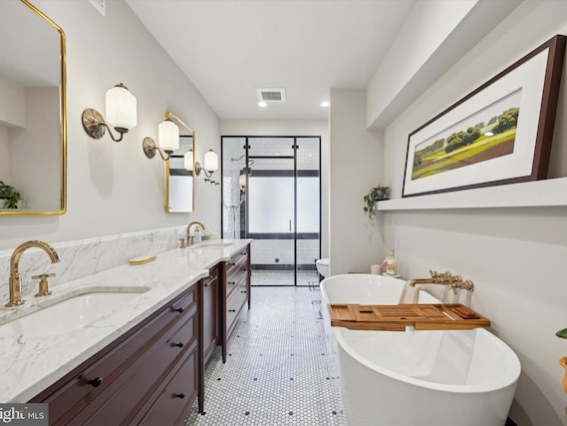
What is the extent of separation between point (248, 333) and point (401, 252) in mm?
1816

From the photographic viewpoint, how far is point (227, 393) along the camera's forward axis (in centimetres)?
179

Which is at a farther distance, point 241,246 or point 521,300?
point 241,246

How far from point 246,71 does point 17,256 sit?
2.49 metres

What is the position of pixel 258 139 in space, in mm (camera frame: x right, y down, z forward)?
(-422, -1308, 4395)

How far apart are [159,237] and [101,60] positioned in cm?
134

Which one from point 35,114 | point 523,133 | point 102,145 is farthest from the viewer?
point 102,145

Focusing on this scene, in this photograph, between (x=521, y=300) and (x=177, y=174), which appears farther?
(x=177, y=174)

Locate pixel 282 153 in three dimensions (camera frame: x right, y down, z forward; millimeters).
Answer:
(2, -1084, 4462)

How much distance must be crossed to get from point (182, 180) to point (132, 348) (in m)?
2.07

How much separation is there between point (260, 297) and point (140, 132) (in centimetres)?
273

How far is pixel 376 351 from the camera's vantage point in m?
1.80

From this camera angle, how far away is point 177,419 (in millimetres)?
1293

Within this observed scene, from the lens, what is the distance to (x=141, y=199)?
6.70ft

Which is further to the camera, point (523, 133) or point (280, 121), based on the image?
point (280, 121)

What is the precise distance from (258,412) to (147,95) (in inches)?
99.9

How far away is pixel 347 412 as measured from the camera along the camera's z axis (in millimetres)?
1285

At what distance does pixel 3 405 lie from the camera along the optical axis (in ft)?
1.75

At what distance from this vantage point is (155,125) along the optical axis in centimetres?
225

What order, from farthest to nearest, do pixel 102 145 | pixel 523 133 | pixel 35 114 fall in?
1. pixel 102 145
2. pixel 35 114
3. pixel 523 133

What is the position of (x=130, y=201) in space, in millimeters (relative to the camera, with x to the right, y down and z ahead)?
(-1133, -89, 1906)

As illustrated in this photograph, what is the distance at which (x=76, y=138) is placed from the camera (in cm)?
144

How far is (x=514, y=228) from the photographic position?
3.64 ft
